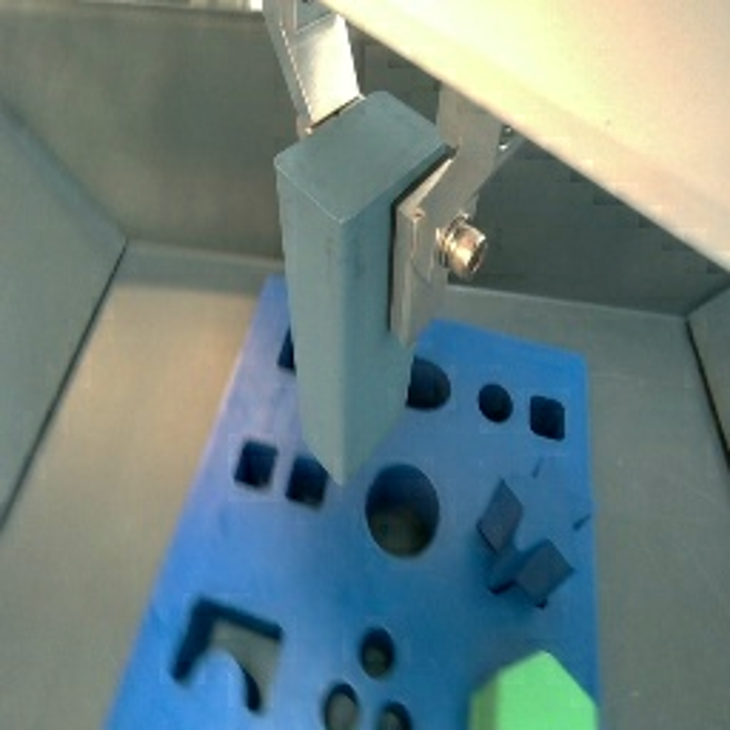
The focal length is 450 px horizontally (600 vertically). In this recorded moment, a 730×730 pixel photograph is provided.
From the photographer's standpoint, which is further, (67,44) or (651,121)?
(67,44)

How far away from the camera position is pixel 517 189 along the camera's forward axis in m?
0.344

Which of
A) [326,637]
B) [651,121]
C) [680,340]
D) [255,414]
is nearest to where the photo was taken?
[651,121]

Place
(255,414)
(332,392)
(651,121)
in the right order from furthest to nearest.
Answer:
1. (255,414)
2. (332,392)
3. (651,121)

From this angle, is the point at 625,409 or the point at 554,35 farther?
the point at 625,409

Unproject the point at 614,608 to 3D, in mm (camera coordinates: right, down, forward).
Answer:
(163, 116, 279)

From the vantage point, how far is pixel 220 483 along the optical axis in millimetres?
259

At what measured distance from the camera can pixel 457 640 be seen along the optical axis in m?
0.225

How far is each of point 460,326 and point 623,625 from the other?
6.86 inches

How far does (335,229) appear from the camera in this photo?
113 mm

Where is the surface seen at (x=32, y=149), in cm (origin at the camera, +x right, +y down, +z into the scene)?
(-27.1, -13.5, 36.8)

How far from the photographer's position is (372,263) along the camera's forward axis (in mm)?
124

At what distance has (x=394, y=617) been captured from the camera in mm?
229

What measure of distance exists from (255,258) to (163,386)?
11.8 cm

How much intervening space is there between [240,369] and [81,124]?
0.223 metres

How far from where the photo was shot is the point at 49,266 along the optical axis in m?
0.356

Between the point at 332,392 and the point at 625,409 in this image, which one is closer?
the point at 332,392

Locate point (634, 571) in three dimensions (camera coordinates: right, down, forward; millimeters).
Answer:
(182, 102, 289)

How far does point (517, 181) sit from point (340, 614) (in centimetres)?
26.6

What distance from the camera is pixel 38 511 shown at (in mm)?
301

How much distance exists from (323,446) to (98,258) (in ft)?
1.025

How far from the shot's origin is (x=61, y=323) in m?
0.352

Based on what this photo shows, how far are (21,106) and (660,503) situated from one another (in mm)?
543
